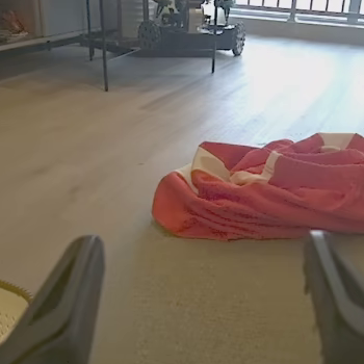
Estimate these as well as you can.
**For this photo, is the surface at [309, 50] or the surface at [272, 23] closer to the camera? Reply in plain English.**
Pretty sure it's the surface at [309, 50].

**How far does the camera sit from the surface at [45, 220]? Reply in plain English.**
Roughly 1.26 metres.

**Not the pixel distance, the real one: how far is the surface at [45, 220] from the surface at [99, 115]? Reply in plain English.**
About 0.85 metres.

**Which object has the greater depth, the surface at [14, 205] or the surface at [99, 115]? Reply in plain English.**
Looks like the surface at [99, 115].

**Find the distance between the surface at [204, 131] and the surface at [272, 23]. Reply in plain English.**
They're about 2.61 metres apart.

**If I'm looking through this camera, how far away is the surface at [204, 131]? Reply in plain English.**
The surface at [204, 131] sits about 1.90 metres away.

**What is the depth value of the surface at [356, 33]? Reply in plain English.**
The surface at [356, 33] sits about 3.90 metres away.

